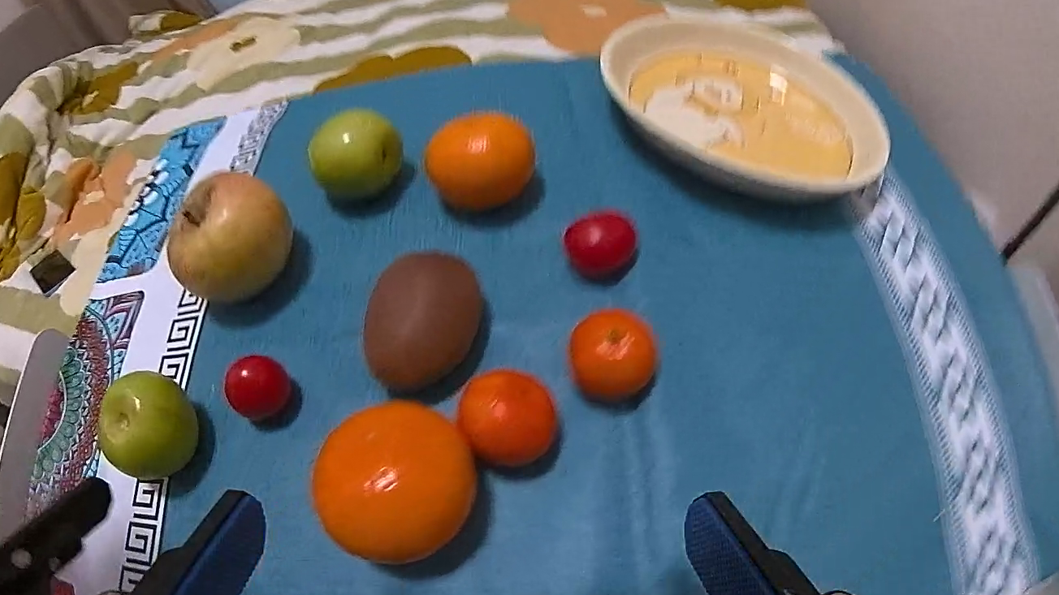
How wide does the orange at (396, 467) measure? Maybe 57 mm.
